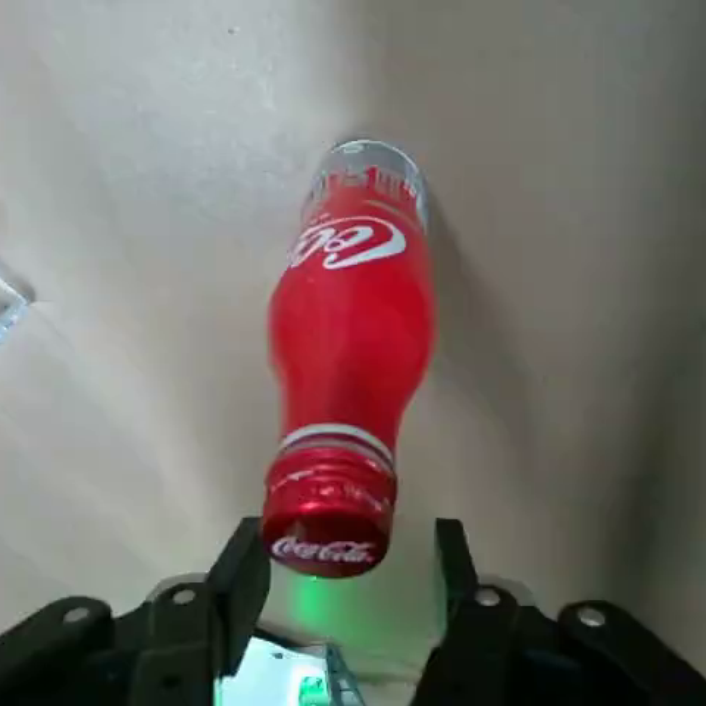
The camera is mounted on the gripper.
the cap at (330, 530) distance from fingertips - 0.05 meters
